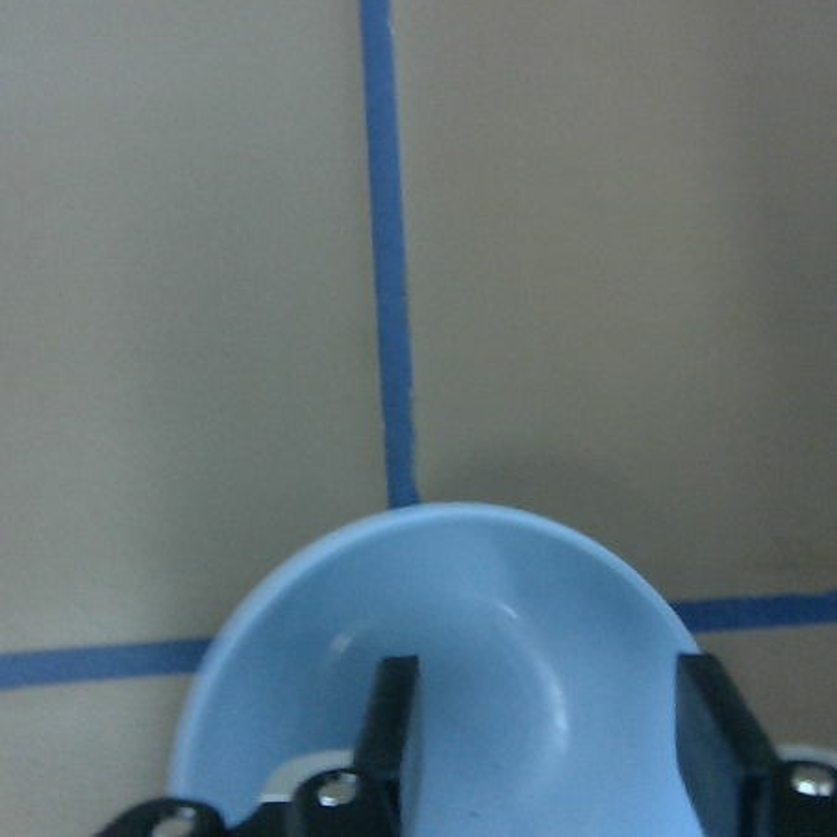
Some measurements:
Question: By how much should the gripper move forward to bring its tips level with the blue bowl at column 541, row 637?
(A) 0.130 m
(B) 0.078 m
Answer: (B)

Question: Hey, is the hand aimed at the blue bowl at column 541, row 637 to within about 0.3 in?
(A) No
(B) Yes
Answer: (A)

